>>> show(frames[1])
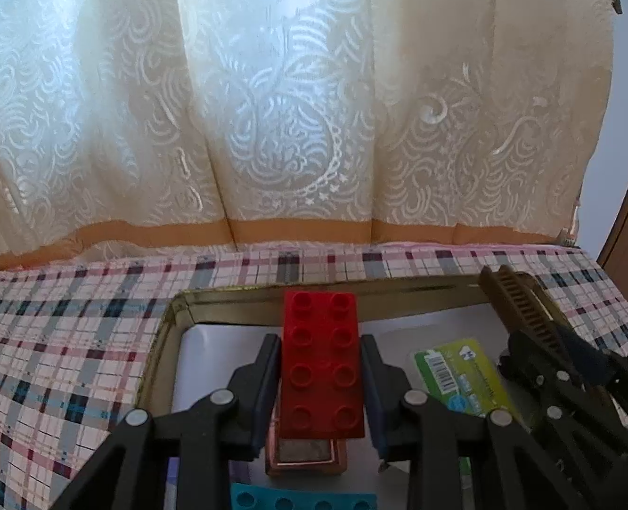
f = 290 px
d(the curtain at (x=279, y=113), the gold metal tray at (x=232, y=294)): 14.6 cm
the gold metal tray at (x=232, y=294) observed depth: 18.7 cm
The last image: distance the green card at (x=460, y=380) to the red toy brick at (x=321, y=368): 7.6 cm
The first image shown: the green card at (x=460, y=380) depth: 12.0 cm
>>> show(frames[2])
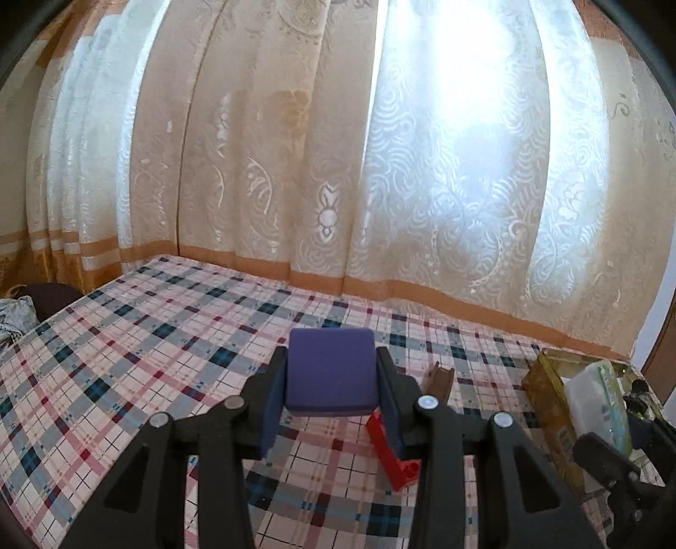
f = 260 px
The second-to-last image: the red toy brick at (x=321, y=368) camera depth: 10.1 cm
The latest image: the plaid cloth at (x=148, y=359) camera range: 19.8 cm
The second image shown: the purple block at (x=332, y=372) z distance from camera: 10.3 cm
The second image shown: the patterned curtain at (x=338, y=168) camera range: 30.3 cm
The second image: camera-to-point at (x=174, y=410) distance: 16.0 cm
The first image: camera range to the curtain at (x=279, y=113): 21.3 cm
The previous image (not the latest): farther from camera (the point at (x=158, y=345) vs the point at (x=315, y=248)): the point at (x=315, y=248)
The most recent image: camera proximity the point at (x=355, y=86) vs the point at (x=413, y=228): the point at (x=355, y=86)
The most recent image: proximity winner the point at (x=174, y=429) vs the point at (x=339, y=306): the point at (x=174, y=429)
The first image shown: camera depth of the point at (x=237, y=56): 18.1 cm
